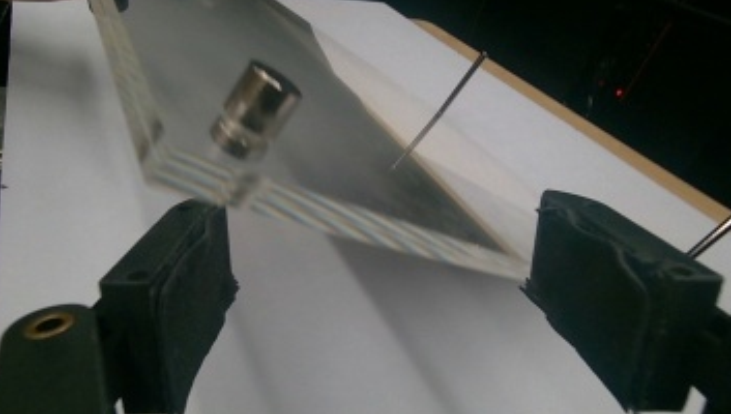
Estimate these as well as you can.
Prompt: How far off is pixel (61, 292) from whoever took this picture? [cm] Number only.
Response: 18.8

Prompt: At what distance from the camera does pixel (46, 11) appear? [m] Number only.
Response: 0.393

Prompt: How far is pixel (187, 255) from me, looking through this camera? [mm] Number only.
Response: 73

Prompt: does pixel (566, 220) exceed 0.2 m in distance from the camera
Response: no

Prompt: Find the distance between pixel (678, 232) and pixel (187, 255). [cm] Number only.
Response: 41.0

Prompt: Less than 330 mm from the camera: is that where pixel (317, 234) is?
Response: yes

